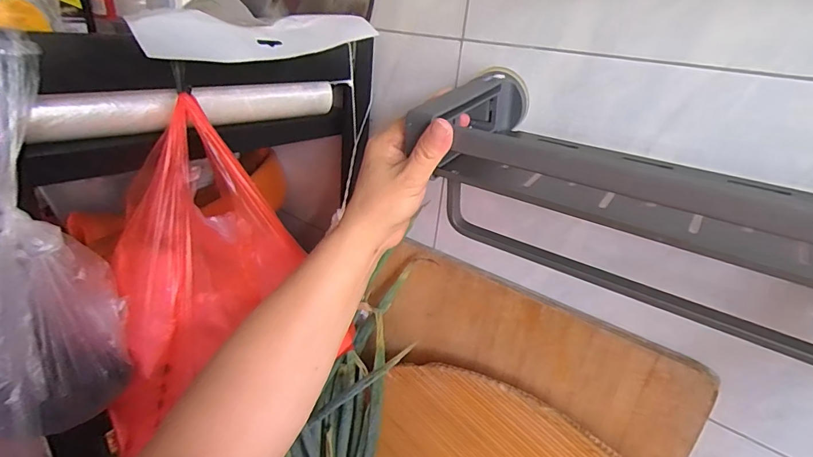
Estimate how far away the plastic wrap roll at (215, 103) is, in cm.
41.2
